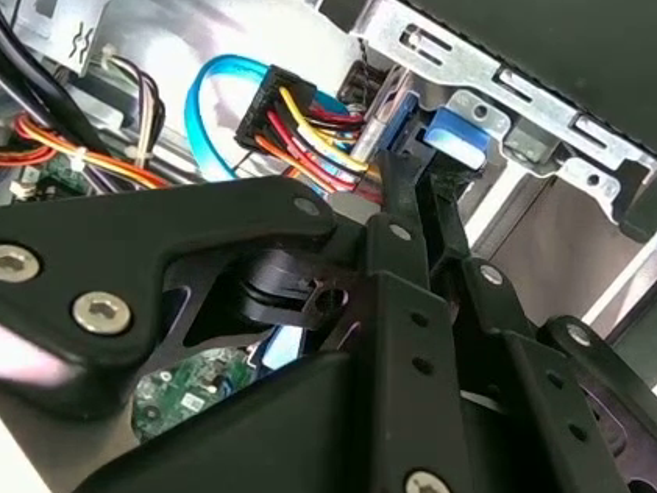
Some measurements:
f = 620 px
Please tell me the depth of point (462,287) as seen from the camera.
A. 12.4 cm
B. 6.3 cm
A

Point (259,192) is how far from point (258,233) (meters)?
0.012 m.

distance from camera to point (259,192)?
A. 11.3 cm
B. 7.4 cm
A

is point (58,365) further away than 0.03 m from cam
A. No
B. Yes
B

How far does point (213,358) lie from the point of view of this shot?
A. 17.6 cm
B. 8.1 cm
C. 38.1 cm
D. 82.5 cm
C

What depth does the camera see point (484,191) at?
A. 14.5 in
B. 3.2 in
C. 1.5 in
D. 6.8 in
D

